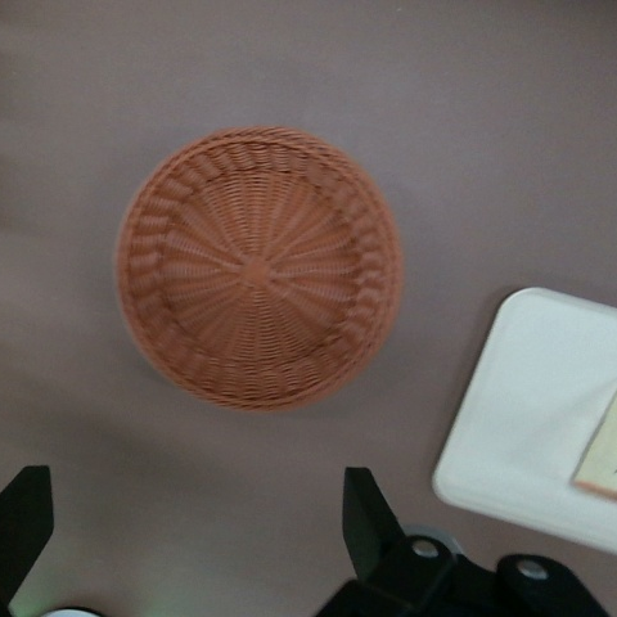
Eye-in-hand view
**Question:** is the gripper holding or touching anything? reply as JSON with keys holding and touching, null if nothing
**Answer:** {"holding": null, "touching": null}

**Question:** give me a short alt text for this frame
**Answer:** Woven basket on a grey surface

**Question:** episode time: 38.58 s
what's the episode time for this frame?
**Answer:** The episode time is 38.58 s.

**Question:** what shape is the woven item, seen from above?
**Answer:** Round, roughly circular

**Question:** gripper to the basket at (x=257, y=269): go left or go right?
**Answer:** right

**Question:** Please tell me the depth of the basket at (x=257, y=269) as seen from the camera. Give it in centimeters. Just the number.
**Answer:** 55.1

